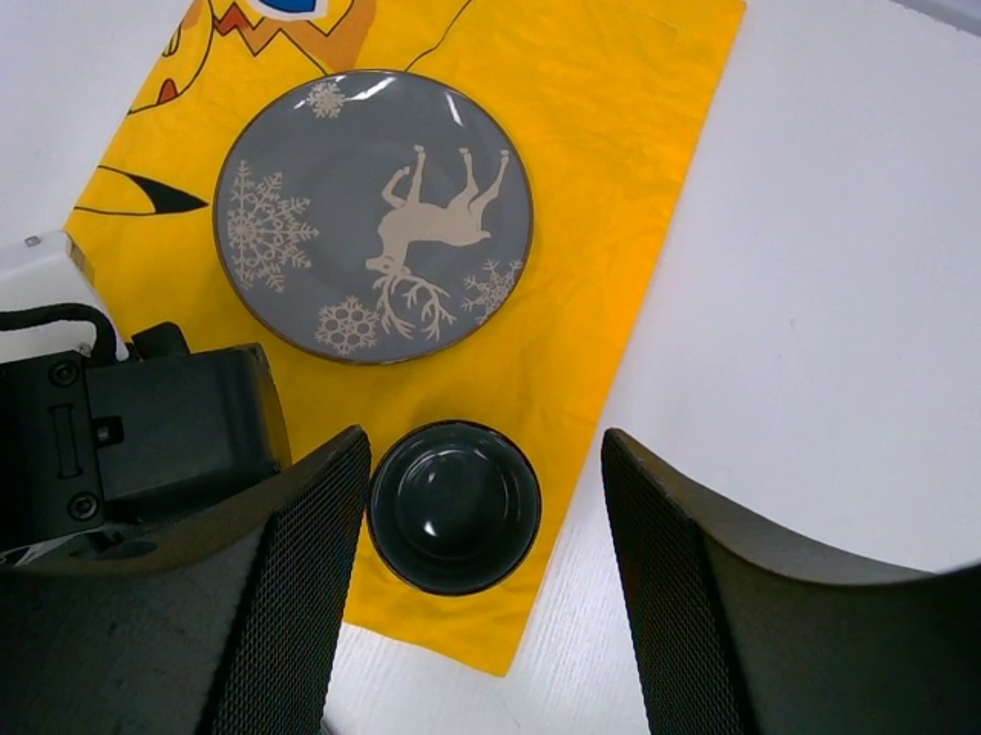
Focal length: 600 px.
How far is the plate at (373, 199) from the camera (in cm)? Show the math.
True span: about 21.1 cm
Edge pixels: (215, 217), (531, 217)
Apparent span = 531 - 215 = 316 px
Distance from the camera = focal length * true span / apparent span = 600 * 21.1 / 316 = 40.1 cm
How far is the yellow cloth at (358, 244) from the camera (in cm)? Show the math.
True span: about 38.3 cm
Edge pixels: (106, 154), (625, 340)
Apparent span = sqrt((625 - 106)^2 + (340 - 154)^2) = 551 px
Distance from the camera = focal length * true span / apparent span = 600 * 38.3 / 551 = 41.7 cm
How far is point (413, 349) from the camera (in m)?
0.39
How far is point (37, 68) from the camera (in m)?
0.42
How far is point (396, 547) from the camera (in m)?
0.32
